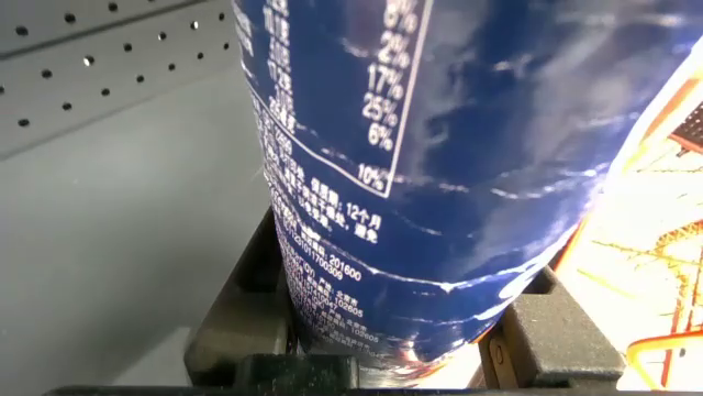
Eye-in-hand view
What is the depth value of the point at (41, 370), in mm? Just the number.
152
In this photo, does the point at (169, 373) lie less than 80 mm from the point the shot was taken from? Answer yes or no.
no
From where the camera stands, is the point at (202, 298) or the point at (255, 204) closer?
point at (202, 298)
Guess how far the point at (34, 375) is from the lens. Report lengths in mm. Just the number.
151
